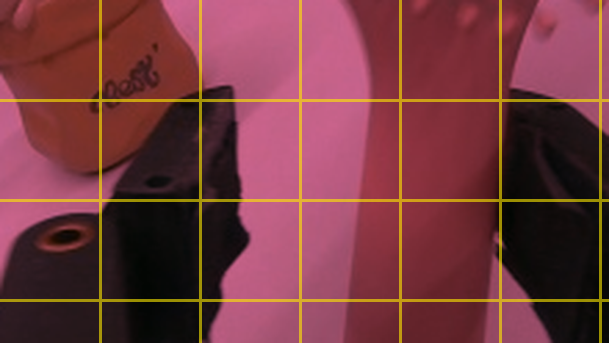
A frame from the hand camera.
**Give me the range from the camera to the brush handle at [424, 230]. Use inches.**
Approximately 3.6 inches

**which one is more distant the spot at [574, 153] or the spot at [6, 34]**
The spot at [6, 34]

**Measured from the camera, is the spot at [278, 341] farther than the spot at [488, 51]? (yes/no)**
Yes

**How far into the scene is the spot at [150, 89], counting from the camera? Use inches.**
Approximately 10.3 inches

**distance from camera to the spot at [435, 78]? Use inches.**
Approximately 3.4 inches

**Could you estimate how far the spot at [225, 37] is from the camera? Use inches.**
Approximately 13.0 inches

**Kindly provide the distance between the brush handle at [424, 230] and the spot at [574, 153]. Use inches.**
Approximately 1.0 inches

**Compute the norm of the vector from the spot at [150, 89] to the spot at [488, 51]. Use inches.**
Approximately 7.9 inches

